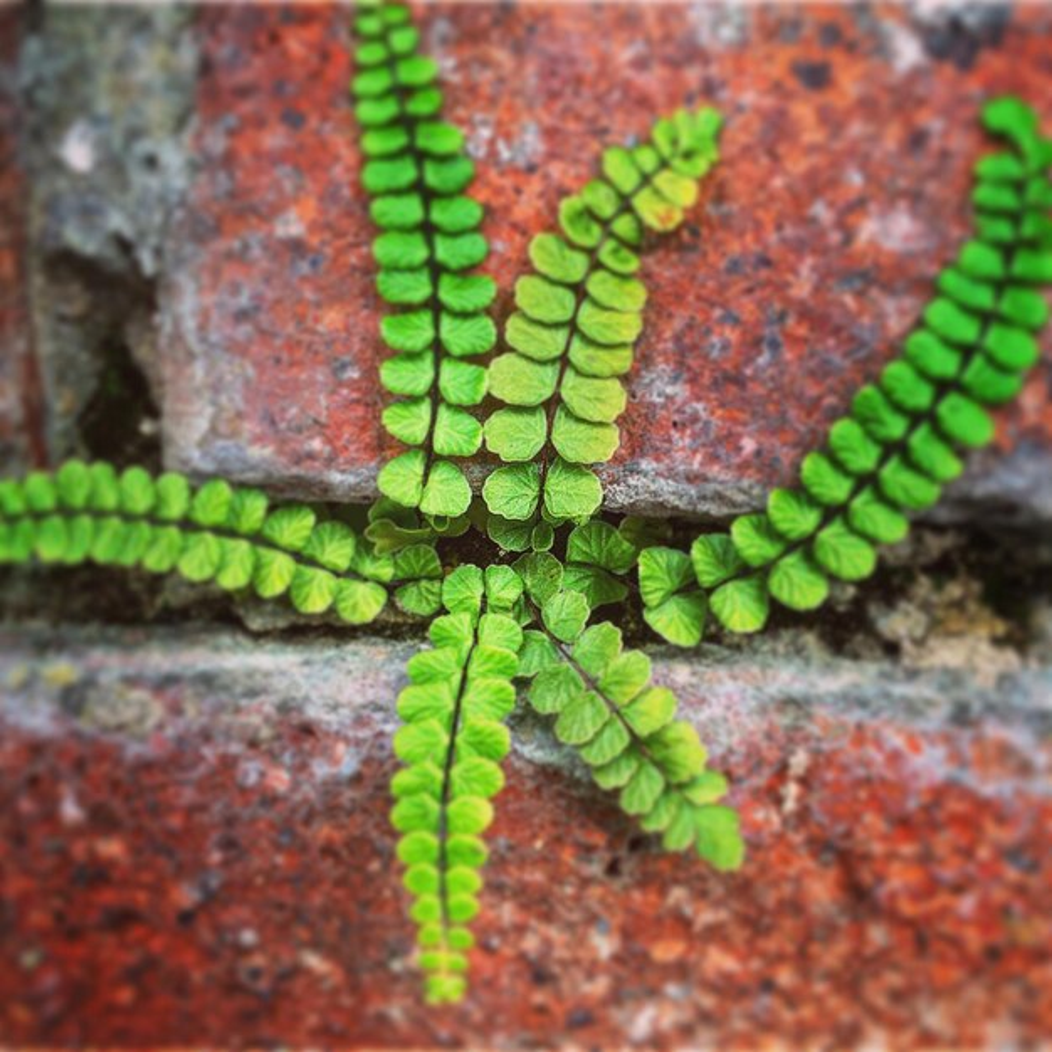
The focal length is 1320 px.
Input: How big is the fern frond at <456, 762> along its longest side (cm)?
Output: 4.3
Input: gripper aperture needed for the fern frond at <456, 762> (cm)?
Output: 1.0
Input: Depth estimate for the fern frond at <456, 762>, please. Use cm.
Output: 13.0
